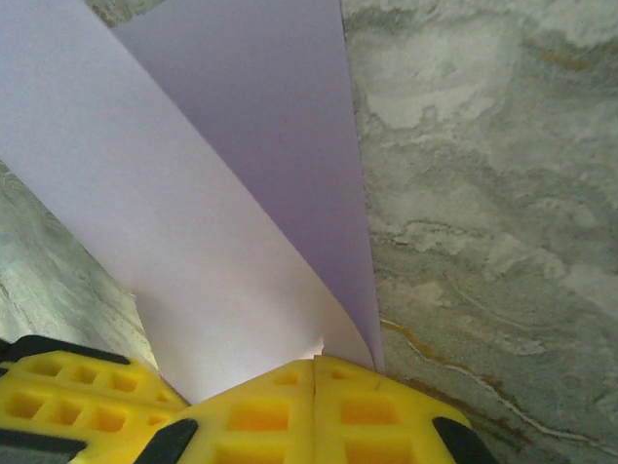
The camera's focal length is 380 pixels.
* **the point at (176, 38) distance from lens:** 92 millimeters
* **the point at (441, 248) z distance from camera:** 68 millimeters
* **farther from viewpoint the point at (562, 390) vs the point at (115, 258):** the point at (115, 258)
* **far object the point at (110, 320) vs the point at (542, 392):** the point at (110, 320)
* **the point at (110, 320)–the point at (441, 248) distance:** 150 millimeters
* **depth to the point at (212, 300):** 111 millimeters
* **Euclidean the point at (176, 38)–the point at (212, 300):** 70 millimeters
